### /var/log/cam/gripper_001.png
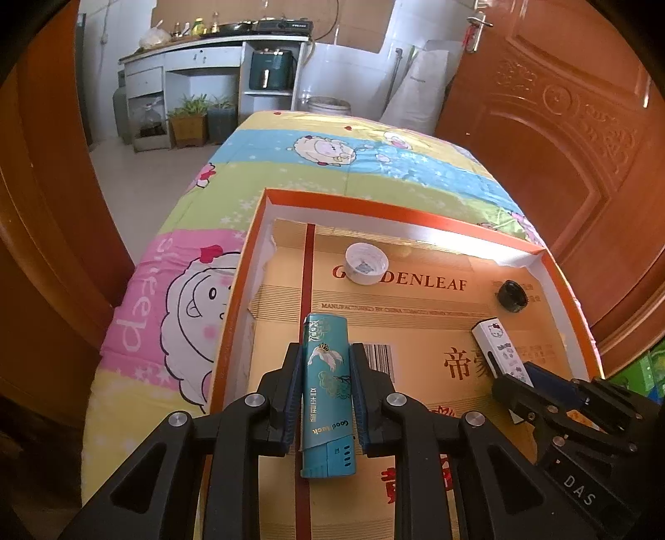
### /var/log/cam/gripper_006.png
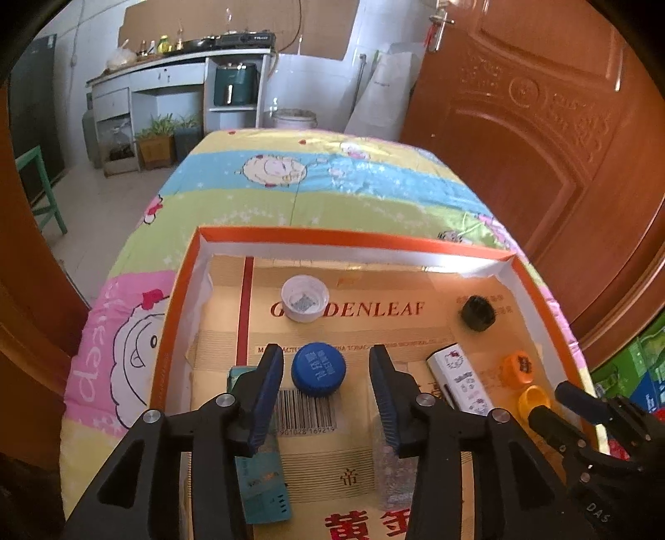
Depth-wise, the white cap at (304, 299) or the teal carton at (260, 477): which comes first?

The teal carton

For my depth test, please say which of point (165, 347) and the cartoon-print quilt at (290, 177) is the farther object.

The cartoon-print quilt at (290, 177)

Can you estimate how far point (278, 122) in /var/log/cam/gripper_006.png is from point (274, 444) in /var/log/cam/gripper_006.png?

167.1 cm

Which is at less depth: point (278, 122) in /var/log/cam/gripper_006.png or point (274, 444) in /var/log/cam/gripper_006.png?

Point (274, 444) in /var/log/cam/gripper_006.png

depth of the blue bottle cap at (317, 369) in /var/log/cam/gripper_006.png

13.0 cm

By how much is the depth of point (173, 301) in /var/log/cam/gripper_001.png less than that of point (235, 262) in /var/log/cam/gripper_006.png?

3.8 cm

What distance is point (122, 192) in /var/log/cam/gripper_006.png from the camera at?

108.1 cm

